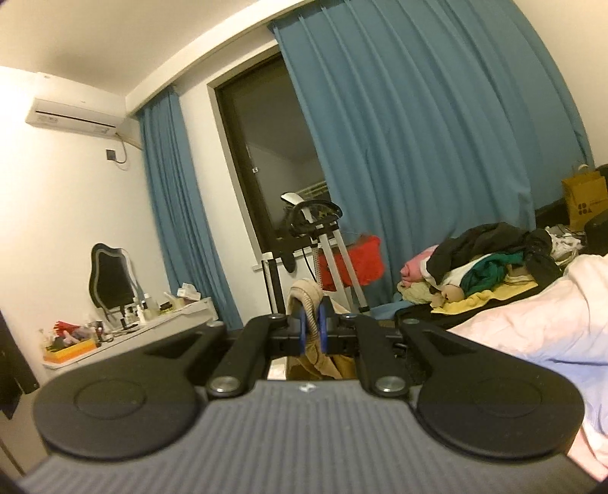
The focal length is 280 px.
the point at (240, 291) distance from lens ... 78.9 in
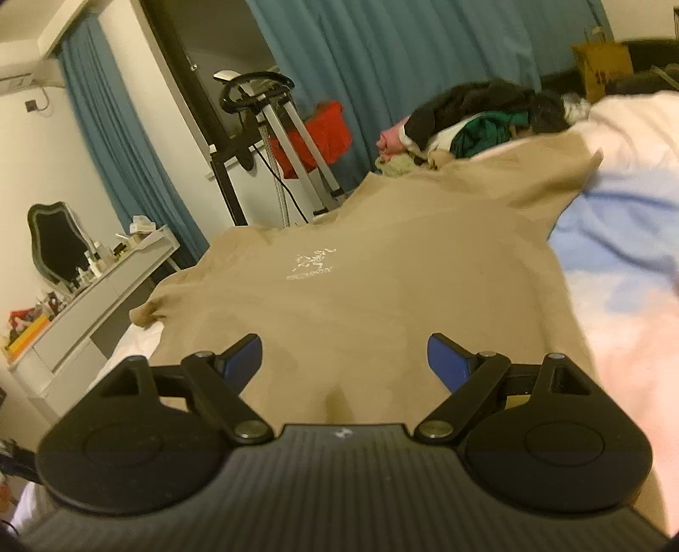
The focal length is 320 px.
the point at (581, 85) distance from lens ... 39.9 in
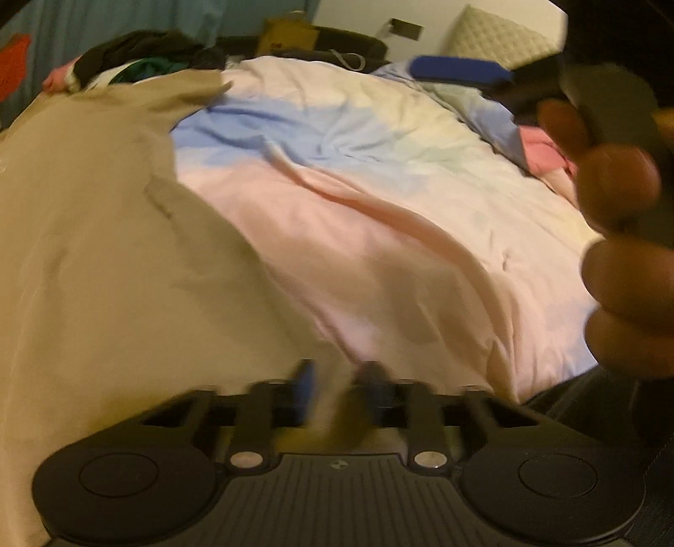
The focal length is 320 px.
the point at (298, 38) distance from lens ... 45.1 in
